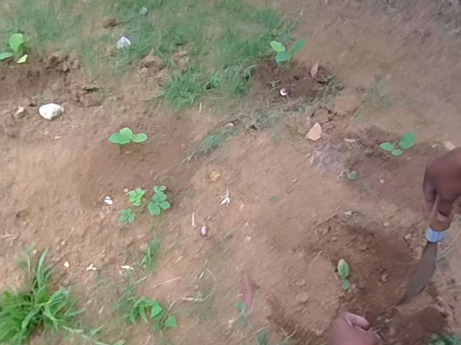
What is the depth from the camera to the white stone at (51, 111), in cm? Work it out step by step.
Opposite edges: (38, 110), (64, 110)
True size across the line of sight ≈ 7.1 cm
Apparent size = 64 − 38 = 26 px
Focal length ≈ 360 px
Distance = focal length × true size ÷ apparent size = 360 × 7.1 ÷ 26 = 98.3 cm
